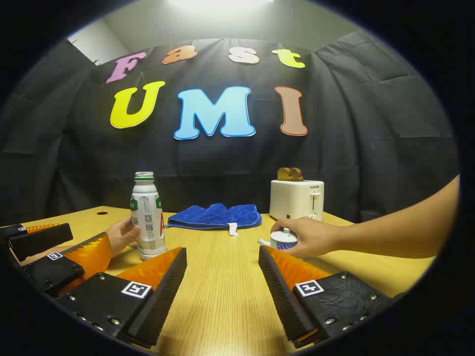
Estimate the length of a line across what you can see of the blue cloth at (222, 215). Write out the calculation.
Real size ≈ 31.2 cm
Opposite edges: (169, 217), (260, 215)
Apparent size = √((260 - 169)² + (217 - 215)²) = 91 px
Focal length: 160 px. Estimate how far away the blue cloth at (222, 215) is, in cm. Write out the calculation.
Depth = focal length · real size / apparent size = 160 · 31.2 / 91 = 54.9 cm
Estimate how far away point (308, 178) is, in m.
0.653
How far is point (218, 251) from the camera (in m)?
0.317
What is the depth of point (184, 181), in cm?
67.2
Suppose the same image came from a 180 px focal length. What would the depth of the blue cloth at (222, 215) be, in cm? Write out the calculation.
Depth = focal length · real size / apparent size = 180 · 31.2 / 91 = 61.7 cm
